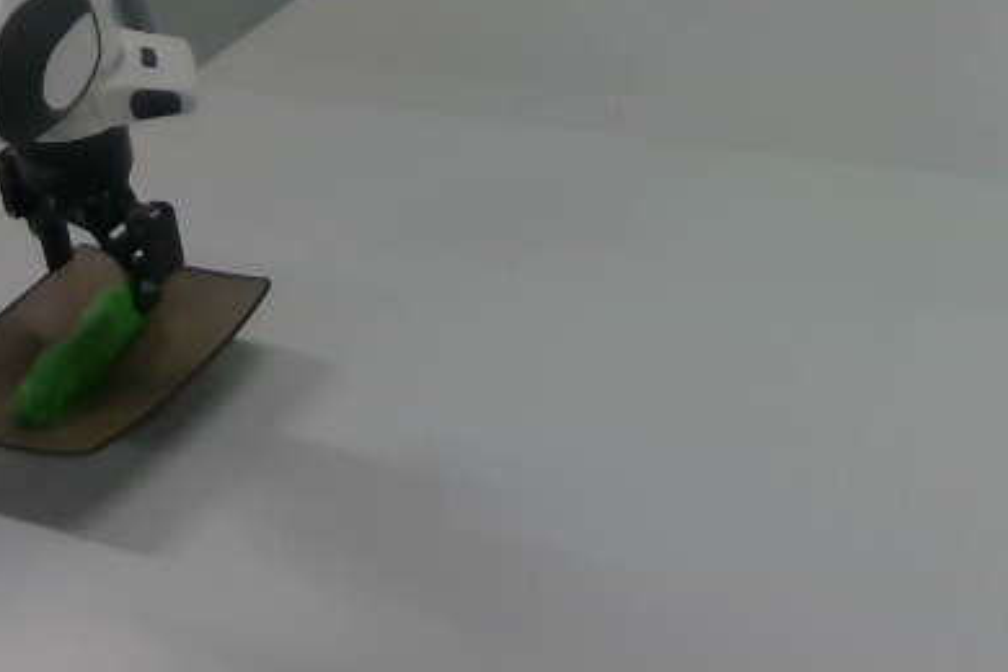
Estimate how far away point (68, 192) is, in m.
1.08
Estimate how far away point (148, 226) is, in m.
1.10
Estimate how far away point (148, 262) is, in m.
1.12
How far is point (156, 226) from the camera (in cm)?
110.6
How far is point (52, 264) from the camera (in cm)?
118.9
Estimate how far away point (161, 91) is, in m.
1.06
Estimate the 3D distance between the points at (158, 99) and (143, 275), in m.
0.15
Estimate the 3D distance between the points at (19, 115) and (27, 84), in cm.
2.0
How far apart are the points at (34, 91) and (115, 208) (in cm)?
19.9
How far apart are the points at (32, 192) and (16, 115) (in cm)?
27.9
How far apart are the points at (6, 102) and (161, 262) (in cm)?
24.6
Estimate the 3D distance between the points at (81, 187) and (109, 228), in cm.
5.2
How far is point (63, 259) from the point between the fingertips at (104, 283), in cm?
4.0
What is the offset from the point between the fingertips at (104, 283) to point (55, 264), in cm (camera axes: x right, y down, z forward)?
-3.8, -1.4, 0.2
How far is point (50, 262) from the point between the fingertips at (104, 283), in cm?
4.3
